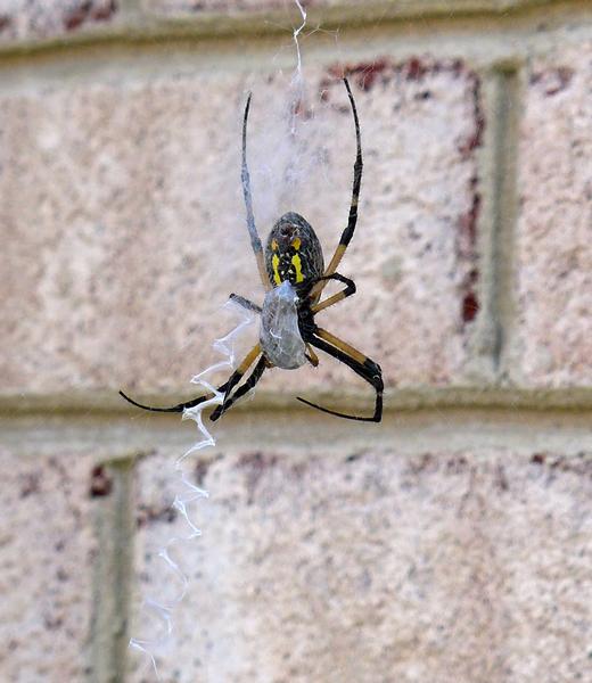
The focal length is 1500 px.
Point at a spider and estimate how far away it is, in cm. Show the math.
Location: (294, 297)
Opposite edges: (301, 400), (345, 79)
Apparent size = √((345 − 301)² + (400 − 79)²) = 324 px
Real size ≈ 5.3 cm
Depth = focal length × real size / apparent size = 1500 × 5.3 / 324 = 24.5 cm
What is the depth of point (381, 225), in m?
0.253
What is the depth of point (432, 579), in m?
0.248
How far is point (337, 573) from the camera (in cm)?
25.2
